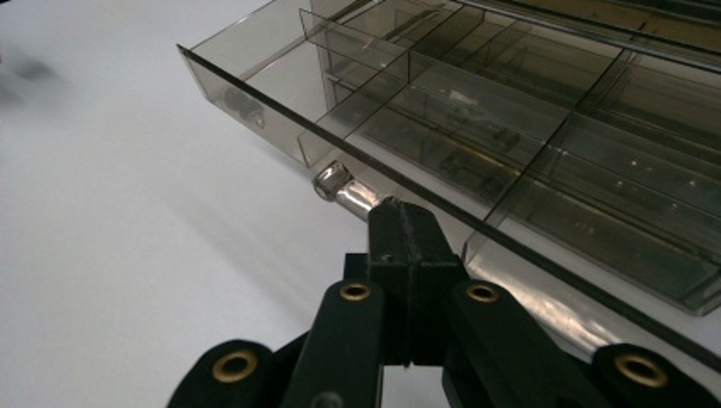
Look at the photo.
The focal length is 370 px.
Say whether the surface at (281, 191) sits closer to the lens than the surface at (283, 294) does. no
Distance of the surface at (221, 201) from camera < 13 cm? no
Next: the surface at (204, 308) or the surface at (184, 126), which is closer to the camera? the surface at (204, 308)
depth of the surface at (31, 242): 22.3 cm
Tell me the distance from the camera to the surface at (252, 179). 24.0 cm
